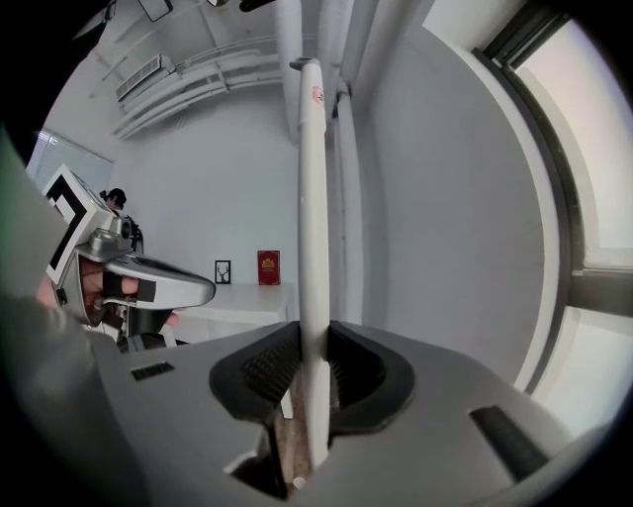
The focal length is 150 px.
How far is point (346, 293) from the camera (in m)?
0.731
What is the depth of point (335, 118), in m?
0.829
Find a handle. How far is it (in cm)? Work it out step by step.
Position in the image: (313, 197)
Endpoints: (298, 263), (328, 262)
Span in pixels = sqrt((328 - 298)^2 + (263 - 262)^2) = 30 px
True span ≈ 1.9 cm
Depth = focal length * true span / span in pixels = 150 * 1.9 / 30 = 9.5 cm
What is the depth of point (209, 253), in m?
1.174
